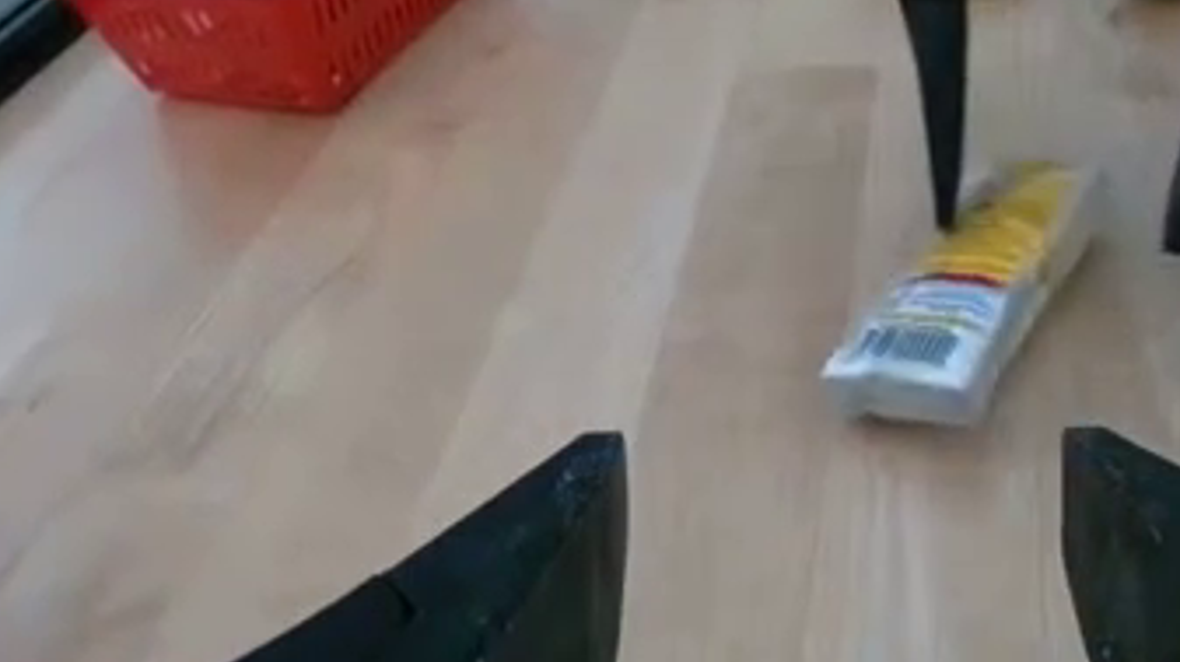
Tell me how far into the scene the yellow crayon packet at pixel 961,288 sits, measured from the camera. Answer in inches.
approx. 10.4 inches

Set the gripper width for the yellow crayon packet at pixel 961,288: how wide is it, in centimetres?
approx. 3.1 centimetres

